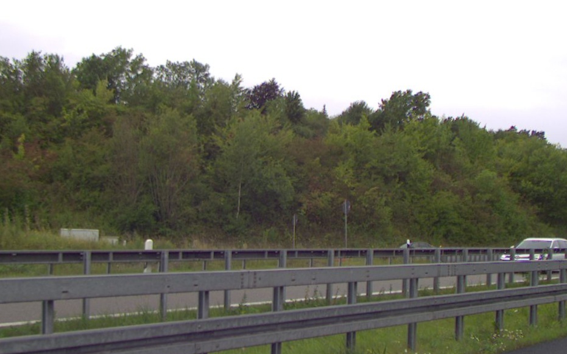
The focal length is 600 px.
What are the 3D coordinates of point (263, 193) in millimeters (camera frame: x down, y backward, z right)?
(1319, -50275, -1733)

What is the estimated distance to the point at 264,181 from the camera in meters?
45.9

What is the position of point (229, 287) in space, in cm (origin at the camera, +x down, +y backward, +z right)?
(105, -589, -53)

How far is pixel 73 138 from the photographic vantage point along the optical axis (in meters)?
48.5

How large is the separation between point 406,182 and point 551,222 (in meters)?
18.2

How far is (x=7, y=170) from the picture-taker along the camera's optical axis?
38372 mm

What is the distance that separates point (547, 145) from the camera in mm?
75064

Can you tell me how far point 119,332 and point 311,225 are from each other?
1674 inches

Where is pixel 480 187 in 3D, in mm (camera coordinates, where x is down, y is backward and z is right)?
(1173, -64221, 19943)

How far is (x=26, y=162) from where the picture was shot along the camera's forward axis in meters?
42.3

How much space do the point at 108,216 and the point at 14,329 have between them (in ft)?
122

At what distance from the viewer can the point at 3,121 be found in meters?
47.8

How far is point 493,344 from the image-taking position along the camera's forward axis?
8485 mm

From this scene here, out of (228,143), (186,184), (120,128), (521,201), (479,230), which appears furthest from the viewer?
(521,201)

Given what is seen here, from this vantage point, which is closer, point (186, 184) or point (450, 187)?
point (186, 184)

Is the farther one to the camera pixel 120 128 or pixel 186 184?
pixel 186 184

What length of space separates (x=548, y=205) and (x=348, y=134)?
27.3 metres

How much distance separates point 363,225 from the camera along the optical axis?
52814 millimetres

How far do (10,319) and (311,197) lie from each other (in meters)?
43.0

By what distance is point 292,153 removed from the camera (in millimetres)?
53699

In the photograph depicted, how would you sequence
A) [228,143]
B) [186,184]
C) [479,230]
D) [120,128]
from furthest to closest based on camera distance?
1. [479,230]
2. [186,184]
3. [228,143]
4. [120,128]

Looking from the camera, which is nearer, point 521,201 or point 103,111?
point 103,111

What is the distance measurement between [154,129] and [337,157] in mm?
19835
